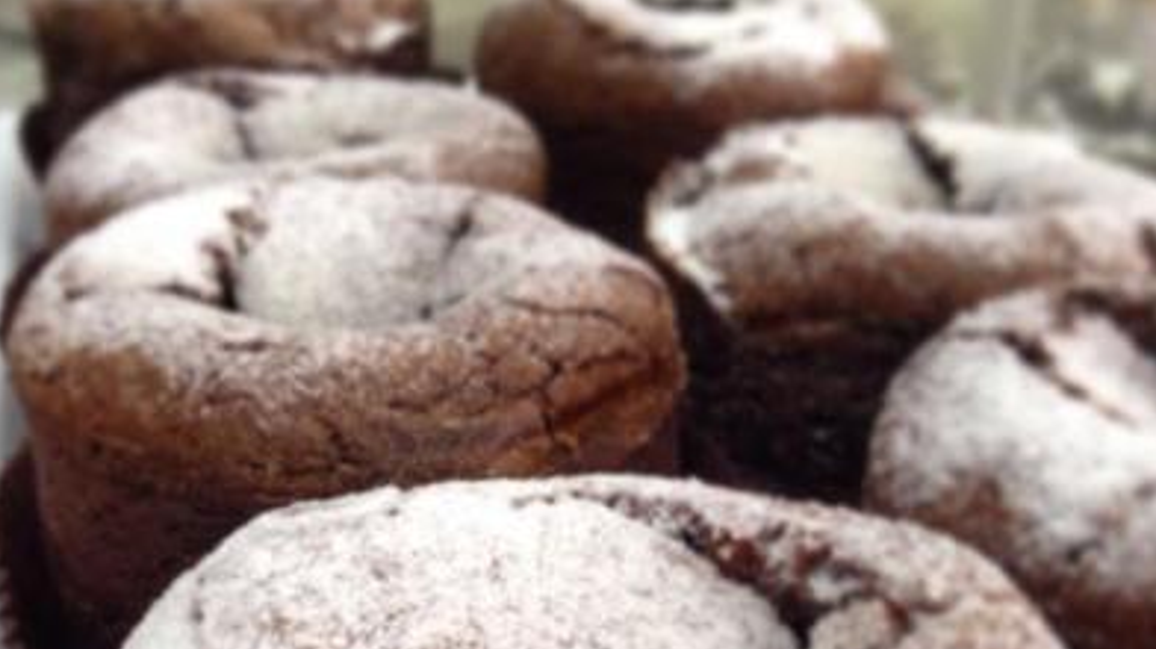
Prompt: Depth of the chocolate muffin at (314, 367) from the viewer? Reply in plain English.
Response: The camera is separated from the chocolate muffin at (314, 367) by 0.291 m.

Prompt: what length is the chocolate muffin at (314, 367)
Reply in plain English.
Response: The span of the chocolate muffin at (314, 367) along its longest direction is 0.065 m.

